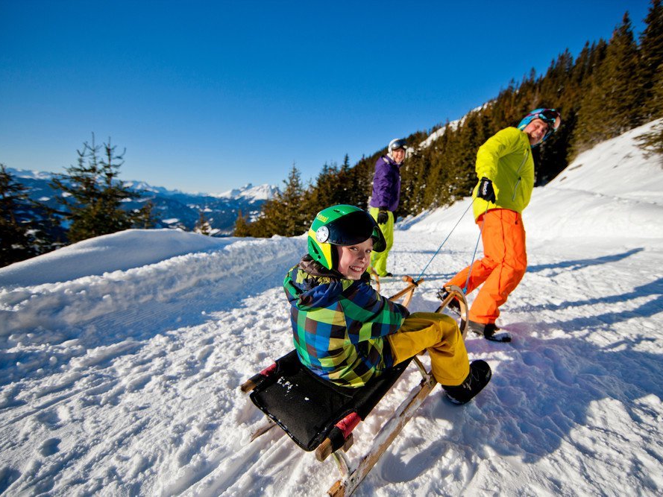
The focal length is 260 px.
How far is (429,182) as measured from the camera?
37.6 metres

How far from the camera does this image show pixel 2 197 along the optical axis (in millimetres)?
12840

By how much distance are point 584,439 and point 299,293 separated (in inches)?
95.0

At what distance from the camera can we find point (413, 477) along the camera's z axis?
1.76 metres

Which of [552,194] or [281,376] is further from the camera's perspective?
[552,194]

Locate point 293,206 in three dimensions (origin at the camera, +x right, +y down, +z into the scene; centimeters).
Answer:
(-338, -386, 2393)

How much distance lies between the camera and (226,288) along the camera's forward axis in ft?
18.3

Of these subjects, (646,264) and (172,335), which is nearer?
(172,335)

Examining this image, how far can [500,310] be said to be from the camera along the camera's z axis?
383 cm

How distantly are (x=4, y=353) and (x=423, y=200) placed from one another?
1641 inches

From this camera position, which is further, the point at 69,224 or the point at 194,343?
the point at 69,224

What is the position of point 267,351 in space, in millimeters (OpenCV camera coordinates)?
(-799, 1317, 3316)

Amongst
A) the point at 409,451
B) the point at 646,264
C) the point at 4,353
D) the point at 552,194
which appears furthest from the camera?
the point at 552,194

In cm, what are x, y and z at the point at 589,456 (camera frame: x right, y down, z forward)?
(184, 148, 171)

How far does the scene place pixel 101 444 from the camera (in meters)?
2.19

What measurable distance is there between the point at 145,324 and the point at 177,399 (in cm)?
201

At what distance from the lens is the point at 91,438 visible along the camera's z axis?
2.24 meters

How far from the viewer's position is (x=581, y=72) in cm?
5181

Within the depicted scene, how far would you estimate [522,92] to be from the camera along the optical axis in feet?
205

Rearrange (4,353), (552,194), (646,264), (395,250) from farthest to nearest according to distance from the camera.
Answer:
(552,194), (395,250), (646,264), (4,353)

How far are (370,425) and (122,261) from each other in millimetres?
5946

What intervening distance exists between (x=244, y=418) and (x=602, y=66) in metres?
52.6

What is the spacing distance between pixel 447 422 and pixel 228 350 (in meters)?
2.62
